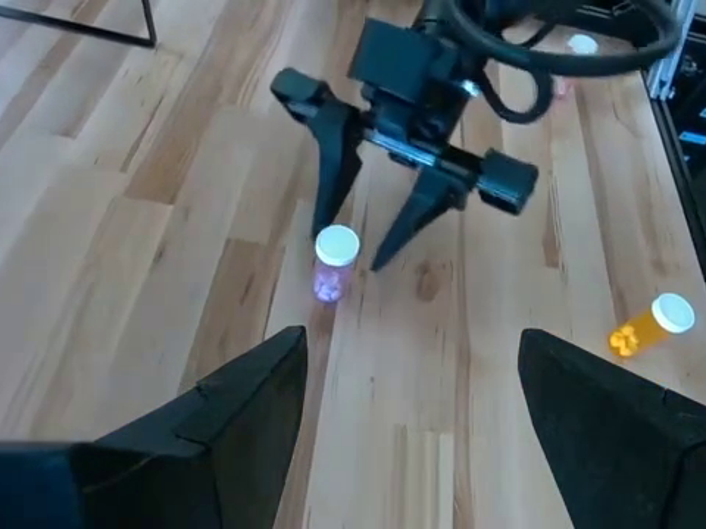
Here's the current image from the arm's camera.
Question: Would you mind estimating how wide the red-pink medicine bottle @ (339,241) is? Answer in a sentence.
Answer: To fit around the red-pink medicine bottle @ (339,241), the fingers should spread 2.3cm.

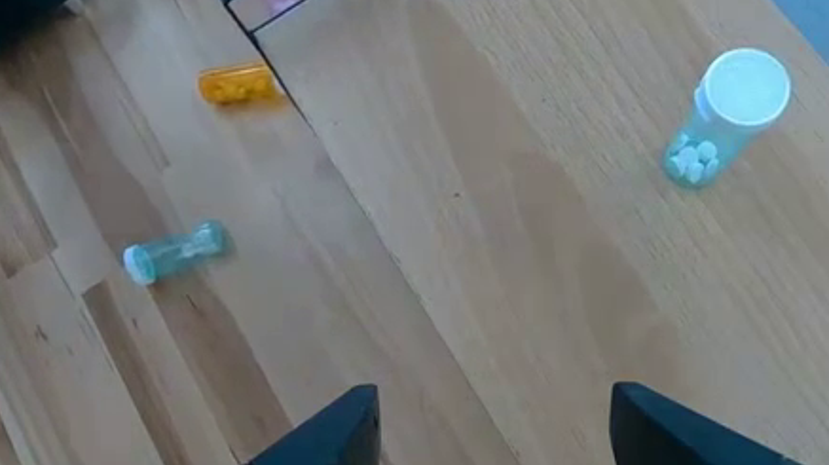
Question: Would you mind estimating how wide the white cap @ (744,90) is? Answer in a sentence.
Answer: To fit around the white cap @ (744,90), the fingers should spread 2.6cm.

